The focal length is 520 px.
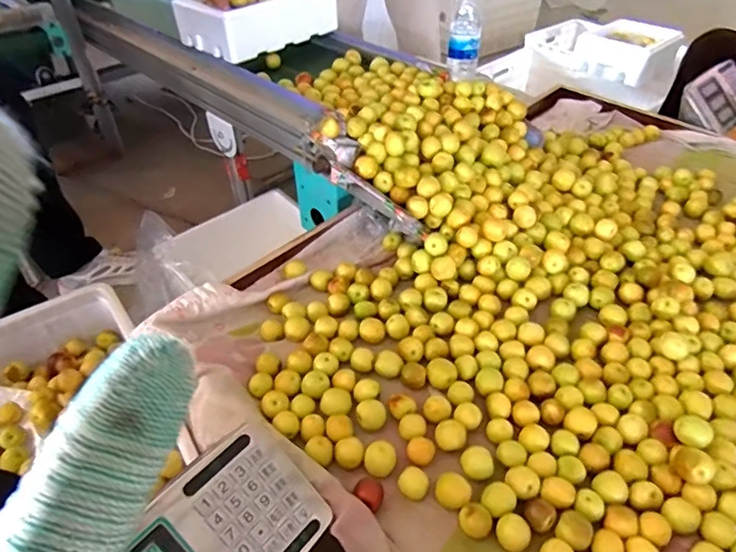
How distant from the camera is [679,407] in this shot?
2.229 ft

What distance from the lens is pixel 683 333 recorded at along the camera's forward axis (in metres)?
0.777

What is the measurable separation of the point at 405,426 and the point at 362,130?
22.21 inches

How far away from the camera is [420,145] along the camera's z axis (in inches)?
38.23

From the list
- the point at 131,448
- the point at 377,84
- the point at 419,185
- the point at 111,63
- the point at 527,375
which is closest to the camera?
the point at 131,448

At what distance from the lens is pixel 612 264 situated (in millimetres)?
876

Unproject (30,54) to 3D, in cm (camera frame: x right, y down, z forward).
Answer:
(-88.3, -57.9, 138.0)

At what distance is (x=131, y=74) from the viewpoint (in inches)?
81.84

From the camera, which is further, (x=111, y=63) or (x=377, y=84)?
(x=111, y=63)

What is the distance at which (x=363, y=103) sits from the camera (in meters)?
1.034

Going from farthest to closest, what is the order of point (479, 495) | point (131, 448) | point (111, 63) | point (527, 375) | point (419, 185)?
point (111, 63) > point (419, 185) > point (527, 375) > point (479, 495) > point (131, 448)

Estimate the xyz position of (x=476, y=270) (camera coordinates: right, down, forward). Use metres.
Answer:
(0.185, -0.009, 0.880)

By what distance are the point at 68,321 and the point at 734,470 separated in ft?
3.407

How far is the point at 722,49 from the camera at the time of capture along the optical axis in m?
1.348

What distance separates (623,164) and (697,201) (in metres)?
0.172

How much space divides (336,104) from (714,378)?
2.660 ft

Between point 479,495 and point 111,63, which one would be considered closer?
point 479,495

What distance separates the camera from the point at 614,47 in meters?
1.550

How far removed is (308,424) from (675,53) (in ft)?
5.394

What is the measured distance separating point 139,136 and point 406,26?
1.067 meters

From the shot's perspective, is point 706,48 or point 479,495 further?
point 706,48

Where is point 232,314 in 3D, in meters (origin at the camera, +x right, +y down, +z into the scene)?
(-0.220, 0.063, 0.847)

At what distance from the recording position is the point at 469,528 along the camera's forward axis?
22.81 inches
